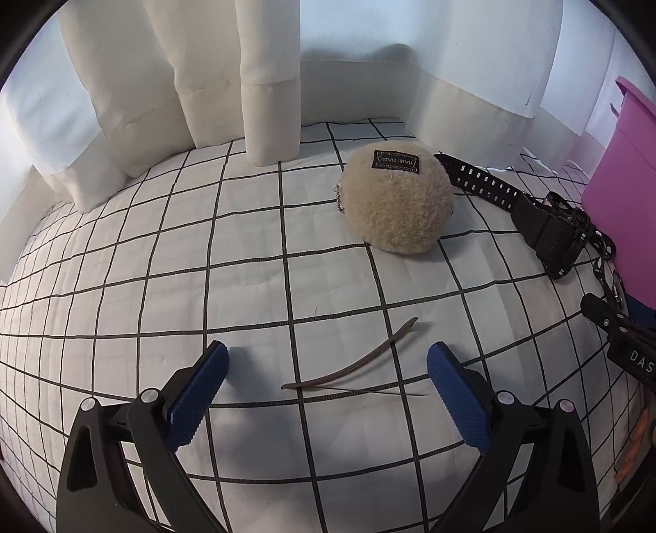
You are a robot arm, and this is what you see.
Which has more distance from the camera: point (222, 391) or point (235, 209)?
1. point (235, 209)
2. point (222, 391)
1.
Which has more distance from the camera: point (438, 438) or point (278, 269)?
1. point (438, 438)
2. point (278, 269)
2.
Compute the depth of point (279, 112) in camera coordinates.
1. 27.7 centimetres
2. 104.1 centimetres
3. 14.3 centimetres
4. 53.7 centimetres
3.
For the log: distance between point (525, 268) and point (438, 438)?
1. 4.7 centimetres
2. 12.7 centimetres
3. 7.7 centimetres
4. 2.8 centimetres
2.
Estimate the true distance between point (235, 209) and point (278, 269).
1. 5.8 centimetres
2. 11.1 centimetres
1.
depth from camera for point (525, 268)
1. 13.6 centimetres
2. 39.2 centimetres
3. 19.4 centimetres
4. 27.6 centimetres
1.
How far does point (261, 219) lie from the point of view of this shot?
1. 15.3 centimetres
2. 9.5 centimetres
1.
